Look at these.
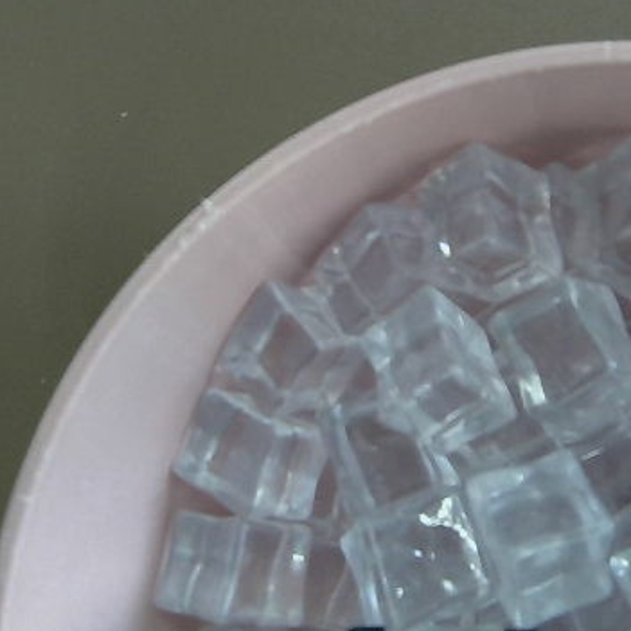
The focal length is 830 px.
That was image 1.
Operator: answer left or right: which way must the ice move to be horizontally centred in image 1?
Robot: Left.
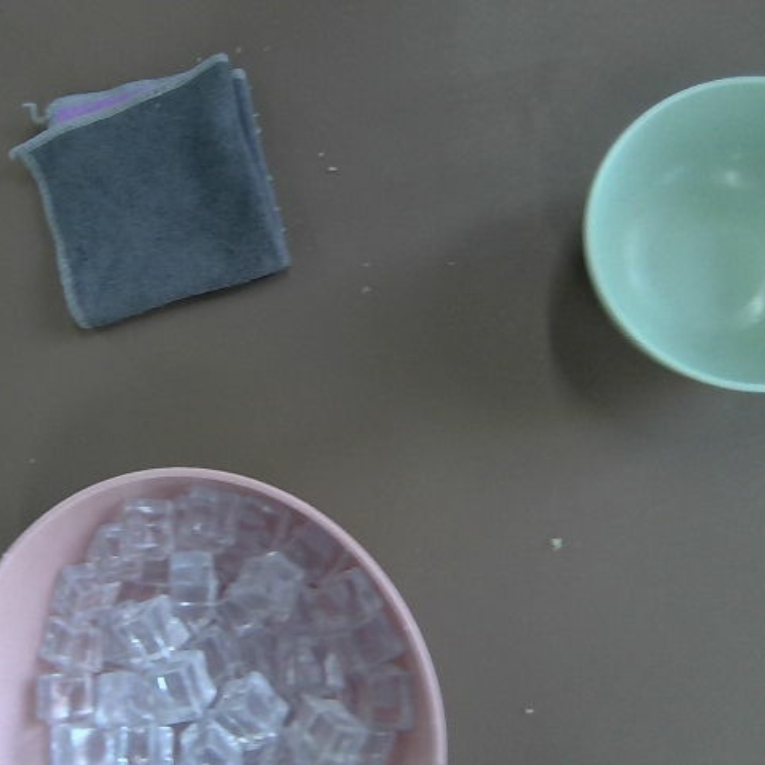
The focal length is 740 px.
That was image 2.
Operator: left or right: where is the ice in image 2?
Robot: Left.
